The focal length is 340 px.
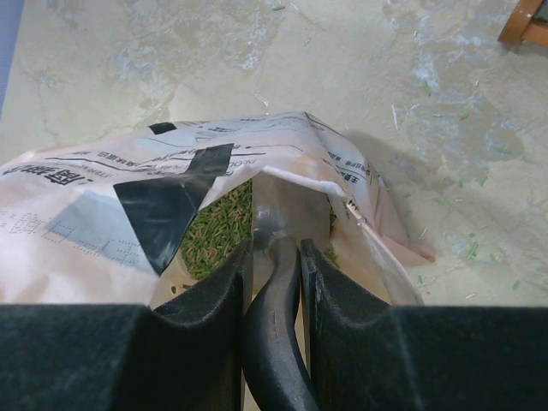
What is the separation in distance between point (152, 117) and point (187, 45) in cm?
8.7

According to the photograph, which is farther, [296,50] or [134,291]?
[296,50]

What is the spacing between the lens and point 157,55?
1.200ft

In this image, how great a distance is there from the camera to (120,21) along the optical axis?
38.5 cm

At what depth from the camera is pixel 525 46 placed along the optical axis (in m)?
0.23

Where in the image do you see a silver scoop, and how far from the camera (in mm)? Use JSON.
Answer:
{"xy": [287, 214], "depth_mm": 156}

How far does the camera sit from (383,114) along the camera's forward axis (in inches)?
10.75

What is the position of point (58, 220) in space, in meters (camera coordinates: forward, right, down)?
(0.133, -0.088, 0.004)

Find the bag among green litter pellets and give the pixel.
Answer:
[218,227]

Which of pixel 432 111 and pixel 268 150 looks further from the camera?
pixel 432 111

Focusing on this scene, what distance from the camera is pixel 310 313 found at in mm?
101

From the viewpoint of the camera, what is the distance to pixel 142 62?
1.232ft

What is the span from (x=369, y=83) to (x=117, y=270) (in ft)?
0.79

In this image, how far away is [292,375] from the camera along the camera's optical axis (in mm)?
77

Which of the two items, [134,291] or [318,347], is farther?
[134,291]

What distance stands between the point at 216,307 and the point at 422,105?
9.73 inches

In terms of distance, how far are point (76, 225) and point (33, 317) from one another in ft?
0.37

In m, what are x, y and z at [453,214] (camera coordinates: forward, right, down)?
(0.257, 0.134, 0.003)

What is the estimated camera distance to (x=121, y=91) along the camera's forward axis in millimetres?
393
